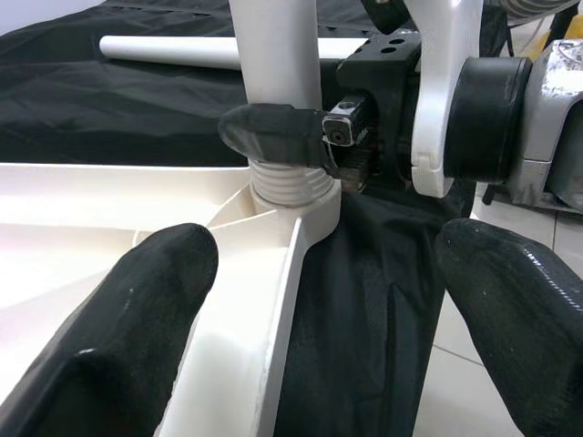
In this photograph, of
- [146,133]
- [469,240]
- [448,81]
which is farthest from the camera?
[146,133]

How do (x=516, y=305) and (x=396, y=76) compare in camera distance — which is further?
(x=396, y=76)

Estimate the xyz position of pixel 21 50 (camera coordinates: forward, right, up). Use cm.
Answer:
(42.2, -30.9, 19.0)

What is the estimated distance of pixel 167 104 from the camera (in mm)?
331

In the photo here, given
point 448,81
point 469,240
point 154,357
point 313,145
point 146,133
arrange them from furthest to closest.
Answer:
point 146,133
point 313,145
point 448,81
point 469,240
point 154,357

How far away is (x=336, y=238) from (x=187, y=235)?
0.149m

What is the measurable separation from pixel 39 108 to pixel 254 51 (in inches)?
10.53

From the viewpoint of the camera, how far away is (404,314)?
0.191 metres

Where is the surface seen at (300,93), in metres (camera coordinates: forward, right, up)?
(0.177, 0.004, 0.059)

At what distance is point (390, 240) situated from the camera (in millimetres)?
223

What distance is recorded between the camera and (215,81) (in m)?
0.358

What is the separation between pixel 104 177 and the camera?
231mm

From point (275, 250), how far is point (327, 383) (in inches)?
2.86

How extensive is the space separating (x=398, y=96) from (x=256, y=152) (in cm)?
7.3

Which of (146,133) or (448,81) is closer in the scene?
(448,81)

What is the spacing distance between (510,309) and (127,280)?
71 mm

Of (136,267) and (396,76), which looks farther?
(396,76)

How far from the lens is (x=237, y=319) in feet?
0.576

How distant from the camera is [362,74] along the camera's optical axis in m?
0.144

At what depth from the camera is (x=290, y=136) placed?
16.2 cm

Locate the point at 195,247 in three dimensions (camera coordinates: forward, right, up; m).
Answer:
(0.089, -0.023, -0.007)

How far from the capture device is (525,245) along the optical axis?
7.2 centimetres

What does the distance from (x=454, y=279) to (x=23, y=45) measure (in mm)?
534
